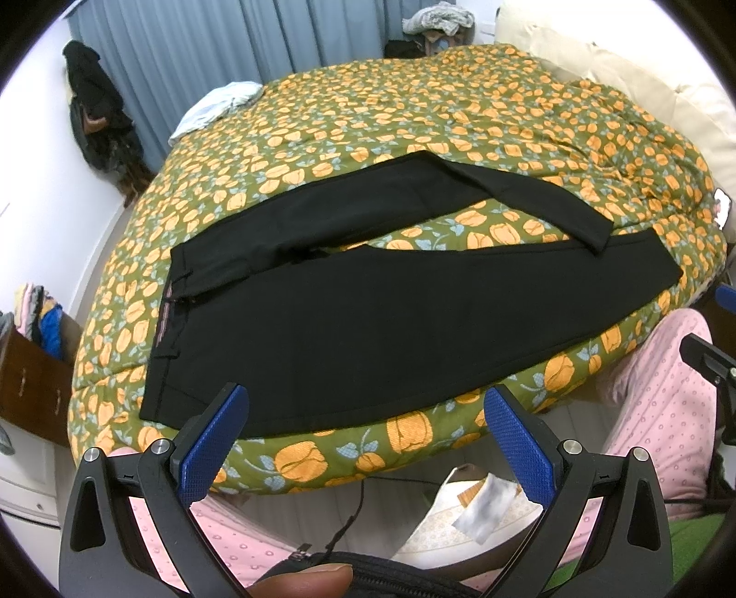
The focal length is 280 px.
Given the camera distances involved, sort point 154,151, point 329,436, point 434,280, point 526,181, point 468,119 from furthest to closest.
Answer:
point 154,151 > point 468,119 > point 526,181 > point 434,280 > point 329,436

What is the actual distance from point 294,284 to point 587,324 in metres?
0.395

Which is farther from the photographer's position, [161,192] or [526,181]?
[161,192]

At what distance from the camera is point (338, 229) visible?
0.405m

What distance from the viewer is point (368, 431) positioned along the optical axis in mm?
272

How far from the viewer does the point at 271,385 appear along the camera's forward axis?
11.62 inches

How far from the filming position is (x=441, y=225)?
41.2 centimetres

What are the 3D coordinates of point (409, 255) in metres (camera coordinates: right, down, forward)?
(0.059, -0.064, 0.370)

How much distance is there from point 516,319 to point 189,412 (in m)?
0.412

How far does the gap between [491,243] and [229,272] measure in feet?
1.271

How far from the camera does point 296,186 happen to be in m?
0.516

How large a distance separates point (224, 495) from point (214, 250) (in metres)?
0.388

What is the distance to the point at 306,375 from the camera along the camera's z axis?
29.8cm

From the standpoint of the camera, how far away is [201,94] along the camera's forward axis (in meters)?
1.582

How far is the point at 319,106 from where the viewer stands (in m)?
0.812

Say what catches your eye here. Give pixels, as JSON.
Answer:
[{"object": "wooden dresser", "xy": [32, 368]}]

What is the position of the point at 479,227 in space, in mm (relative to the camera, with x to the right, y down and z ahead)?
(175, -118, 401)

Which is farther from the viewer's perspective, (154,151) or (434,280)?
(154,151)
